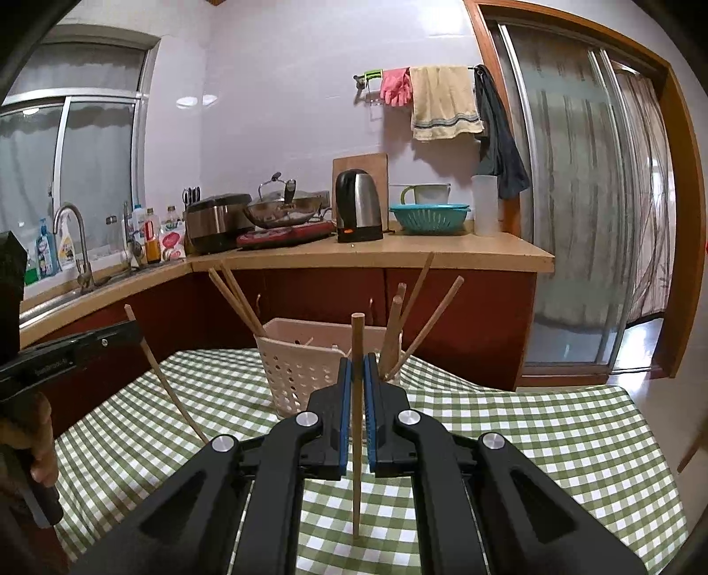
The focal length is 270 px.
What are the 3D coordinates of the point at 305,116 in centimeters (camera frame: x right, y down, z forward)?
(-24.7, -89.2, 110.0)

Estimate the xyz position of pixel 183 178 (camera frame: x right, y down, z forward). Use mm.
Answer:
(-1044, -726, 1284)

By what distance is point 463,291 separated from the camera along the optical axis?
0.597 m

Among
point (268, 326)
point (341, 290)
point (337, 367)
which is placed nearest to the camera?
point (337, 367)

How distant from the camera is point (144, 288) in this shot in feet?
2.187

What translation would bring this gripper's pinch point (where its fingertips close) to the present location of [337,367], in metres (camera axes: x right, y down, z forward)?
(-0.021, 0.039, 0.162)

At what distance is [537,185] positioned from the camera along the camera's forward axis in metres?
0.941

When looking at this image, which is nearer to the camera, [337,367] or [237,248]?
[337,367]

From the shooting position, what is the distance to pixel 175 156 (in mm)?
1191

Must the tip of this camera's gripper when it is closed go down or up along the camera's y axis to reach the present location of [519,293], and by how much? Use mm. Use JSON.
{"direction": "up", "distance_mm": 49}

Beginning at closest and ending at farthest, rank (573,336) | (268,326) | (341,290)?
(268,326) < (341,290) < (573,336)

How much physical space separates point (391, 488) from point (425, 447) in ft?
0.837

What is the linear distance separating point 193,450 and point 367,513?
0.840ft

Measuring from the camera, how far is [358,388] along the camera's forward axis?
0.377ft

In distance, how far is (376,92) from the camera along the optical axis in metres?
0.963

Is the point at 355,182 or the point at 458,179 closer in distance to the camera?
the point at 355,182

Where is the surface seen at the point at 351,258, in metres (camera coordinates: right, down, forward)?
(-0.011, -0.094, 0.646)

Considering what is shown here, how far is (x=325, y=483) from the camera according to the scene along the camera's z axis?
261 millimetres

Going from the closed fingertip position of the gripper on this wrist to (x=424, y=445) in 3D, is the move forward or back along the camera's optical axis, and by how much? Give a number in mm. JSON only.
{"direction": "back", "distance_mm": 65}

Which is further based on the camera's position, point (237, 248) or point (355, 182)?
point (237, 248)

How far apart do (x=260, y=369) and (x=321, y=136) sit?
1091 millimetres

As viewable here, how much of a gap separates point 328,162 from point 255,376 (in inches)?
40.37

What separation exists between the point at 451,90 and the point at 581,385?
1.639m

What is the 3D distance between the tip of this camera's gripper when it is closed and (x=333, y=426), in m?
0.055

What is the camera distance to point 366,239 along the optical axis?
80.7 cm

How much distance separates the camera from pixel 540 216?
3.230 feet

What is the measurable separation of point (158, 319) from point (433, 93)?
4.308 ft
